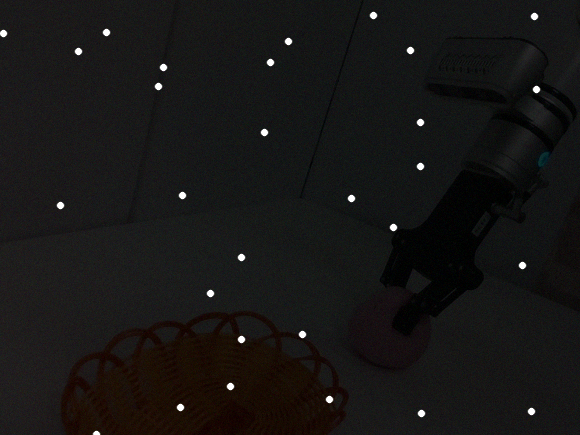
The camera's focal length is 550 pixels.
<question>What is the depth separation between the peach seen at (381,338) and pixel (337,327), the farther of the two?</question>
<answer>67 millimetres</answer>
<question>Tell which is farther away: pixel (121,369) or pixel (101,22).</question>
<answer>pixel (101,22)</answer>
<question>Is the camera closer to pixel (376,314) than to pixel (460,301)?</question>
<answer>yes</answer>
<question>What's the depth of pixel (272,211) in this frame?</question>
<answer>813 millimetres</answer>
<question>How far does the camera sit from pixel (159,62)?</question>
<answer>551 millimetres</answer>
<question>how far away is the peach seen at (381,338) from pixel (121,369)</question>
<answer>213 millimetres</answer>
